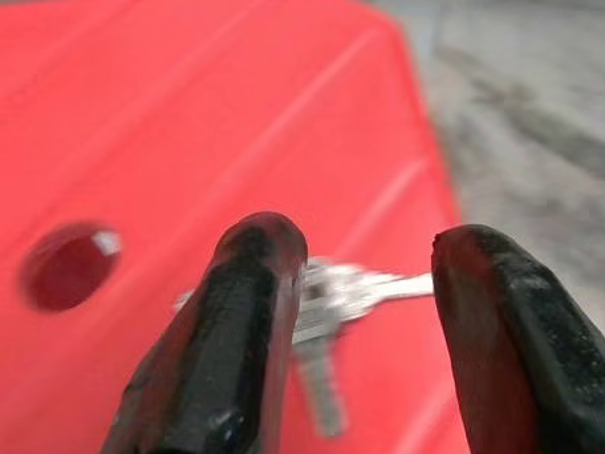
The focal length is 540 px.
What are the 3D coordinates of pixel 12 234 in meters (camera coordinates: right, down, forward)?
(-0.097, 0.002, 0.183)

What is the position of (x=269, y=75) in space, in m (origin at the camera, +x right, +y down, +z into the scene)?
(-0.013, -0.061, 0.216)

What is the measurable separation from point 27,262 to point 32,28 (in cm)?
11.1

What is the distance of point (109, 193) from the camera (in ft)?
0.62

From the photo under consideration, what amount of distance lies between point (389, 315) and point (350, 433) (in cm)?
3.6

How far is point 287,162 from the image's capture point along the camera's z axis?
7.63 inches

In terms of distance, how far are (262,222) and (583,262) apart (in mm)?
671

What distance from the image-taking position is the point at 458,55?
2.681ft

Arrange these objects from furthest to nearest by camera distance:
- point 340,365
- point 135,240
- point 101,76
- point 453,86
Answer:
point 453,86 → point 101,76 → point 135,240 → point 340,365

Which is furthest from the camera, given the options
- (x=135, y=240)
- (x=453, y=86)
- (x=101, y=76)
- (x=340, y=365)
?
(x=453, y=86)

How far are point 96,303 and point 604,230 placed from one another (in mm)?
682

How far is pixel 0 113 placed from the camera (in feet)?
0.69

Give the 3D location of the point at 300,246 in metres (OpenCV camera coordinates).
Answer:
(0.000, 0.003, 0.099)

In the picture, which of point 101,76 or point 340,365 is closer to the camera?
point 340,365

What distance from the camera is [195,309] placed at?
0.07m

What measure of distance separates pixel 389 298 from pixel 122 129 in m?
0.12

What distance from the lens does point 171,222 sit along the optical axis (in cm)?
18.3

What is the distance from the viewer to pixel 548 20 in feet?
2.77

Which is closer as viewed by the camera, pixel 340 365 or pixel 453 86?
pixel 340 365

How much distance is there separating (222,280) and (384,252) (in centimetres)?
11.0

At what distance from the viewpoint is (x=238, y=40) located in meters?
0.23

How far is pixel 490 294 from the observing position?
0.07m

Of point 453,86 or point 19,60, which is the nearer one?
point 19,60
